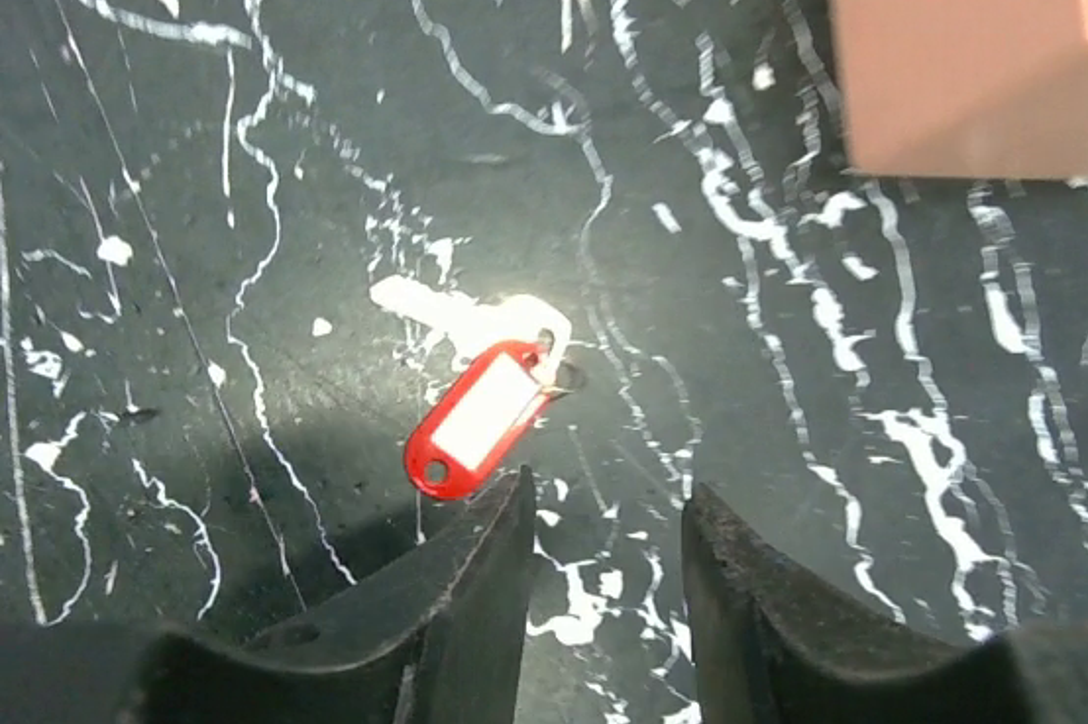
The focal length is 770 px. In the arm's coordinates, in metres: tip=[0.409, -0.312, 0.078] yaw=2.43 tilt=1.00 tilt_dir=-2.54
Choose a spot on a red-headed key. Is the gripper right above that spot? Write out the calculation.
Red-headed key: at (495, 399)
Going straight down, the gripper lands at: (522, 486)
Error right in the picture ≈ -0.008 m
Error up in the picture ≈ 0.023 m
Picture right, in the arm's axes = (cos(yaw), sin(yaw)) = (cos(2.43), sin(2.43)) = (-0.757, 0.653)
Picture up, in the arm's axes = (-sin(yaw), cos(yaw)) = (-0.653, -0.757)
Move = error right × picture right + error up × picture up = -0.008 × (-0.757, 0.653) + 0.023 × (-0.653, -0.757) = (-0.009, -0.023) m
Target = tip + move = (0.409, -0.312) + (-0.009, -0.023) = (0.400, -0.335) m
Length of the move = √((-0.009)² + (-0.023)²) = 0.025 m
Lined up (within 0.02 m)? 0.025 ≥ 0.02, so no
